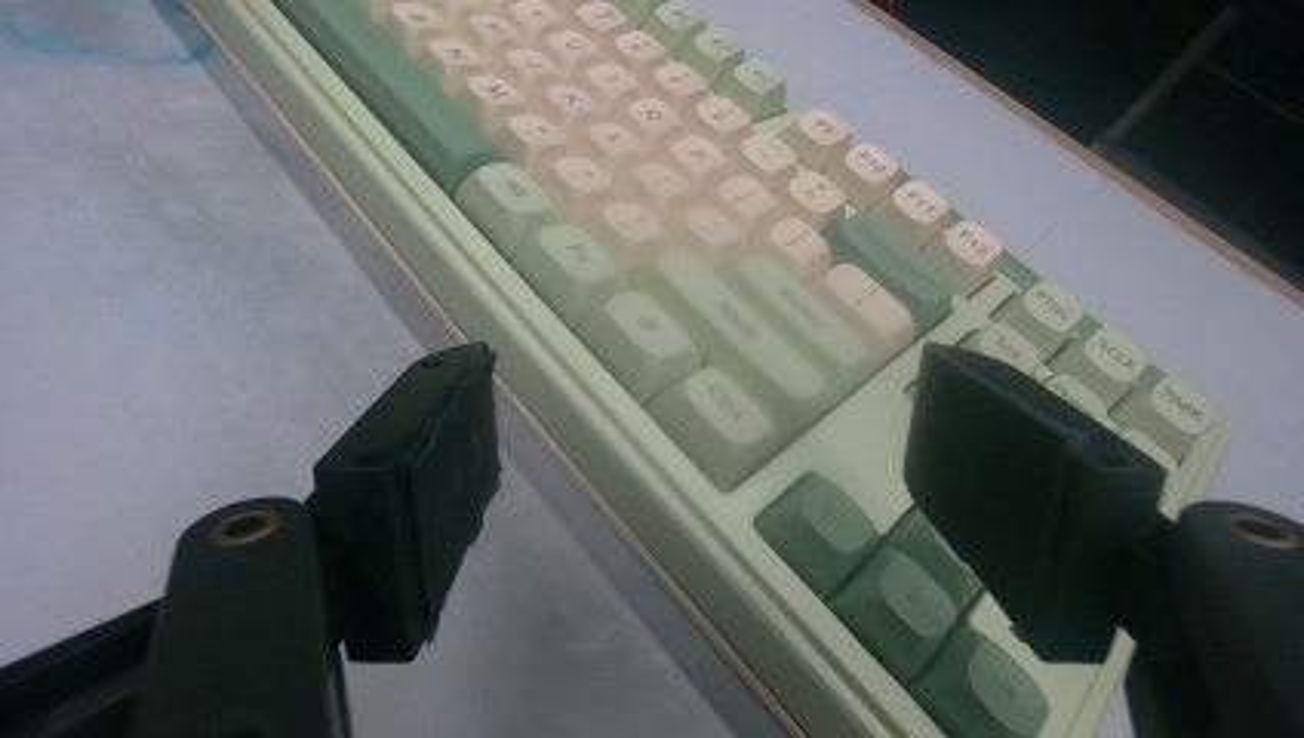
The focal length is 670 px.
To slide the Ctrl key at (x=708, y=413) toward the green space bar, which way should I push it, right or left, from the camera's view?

Left.

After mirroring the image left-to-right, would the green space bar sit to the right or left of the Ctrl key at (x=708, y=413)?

Right.

